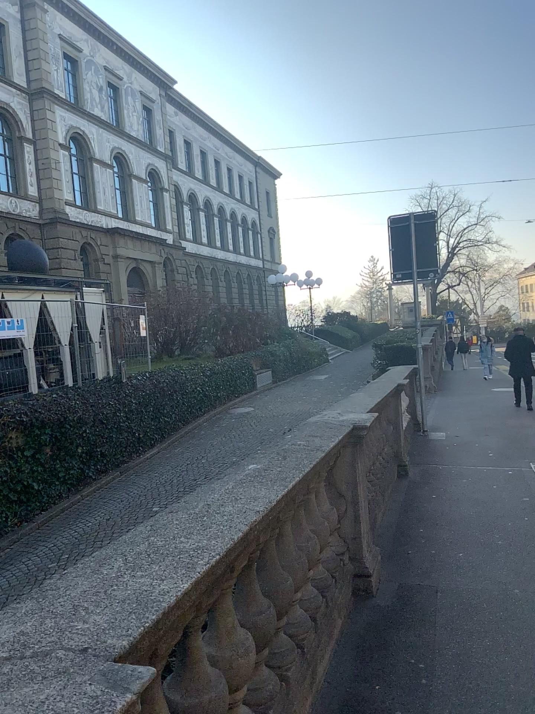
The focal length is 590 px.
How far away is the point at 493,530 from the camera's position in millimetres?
4625

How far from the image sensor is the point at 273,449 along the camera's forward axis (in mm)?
2744

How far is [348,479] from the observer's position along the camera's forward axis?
3.52 meters

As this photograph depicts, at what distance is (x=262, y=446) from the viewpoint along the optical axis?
285 centimetres

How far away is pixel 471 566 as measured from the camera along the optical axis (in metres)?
3.97

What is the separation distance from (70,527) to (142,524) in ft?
0.73

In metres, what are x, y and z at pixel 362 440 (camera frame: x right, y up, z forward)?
(0.62, -0.59, 3.80)

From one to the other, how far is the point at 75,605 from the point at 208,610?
2.64 feet

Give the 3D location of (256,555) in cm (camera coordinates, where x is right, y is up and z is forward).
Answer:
(-4, -78, 224)

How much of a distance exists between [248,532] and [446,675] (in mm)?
1717

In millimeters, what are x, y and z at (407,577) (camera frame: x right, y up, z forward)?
(910, -1476, 3832)

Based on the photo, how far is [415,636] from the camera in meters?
3.10

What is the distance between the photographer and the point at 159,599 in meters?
1.21

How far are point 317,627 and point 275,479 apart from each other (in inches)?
43.3

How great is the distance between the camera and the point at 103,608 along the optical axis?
1.15 metres

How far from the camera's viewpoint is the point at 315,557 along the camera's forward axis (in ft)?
9.65
